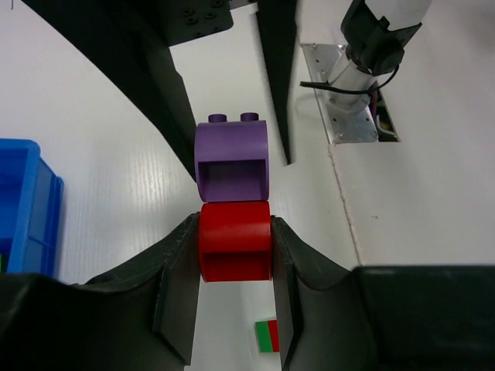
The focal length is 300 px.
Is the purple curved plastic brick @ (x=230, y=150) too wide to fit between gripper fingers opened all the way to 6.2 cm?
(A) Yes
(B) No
B
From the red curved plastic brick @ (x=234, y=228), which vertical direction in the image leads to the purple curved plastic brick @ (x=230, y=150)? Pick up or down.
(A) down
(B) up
B
